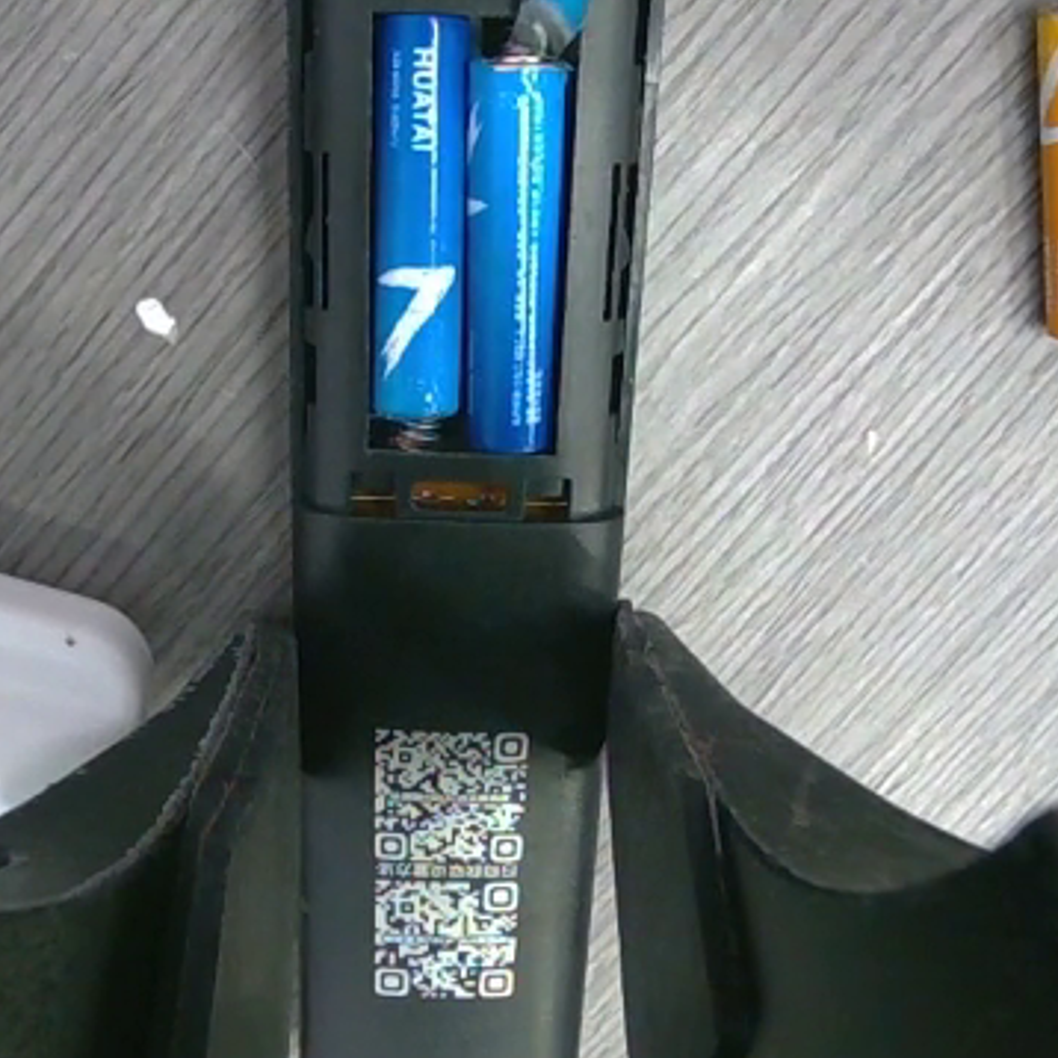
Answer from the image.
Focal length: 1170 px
> To pick up the QR code near (453,790), how wide is it across? Answer in mm.
18 mm.
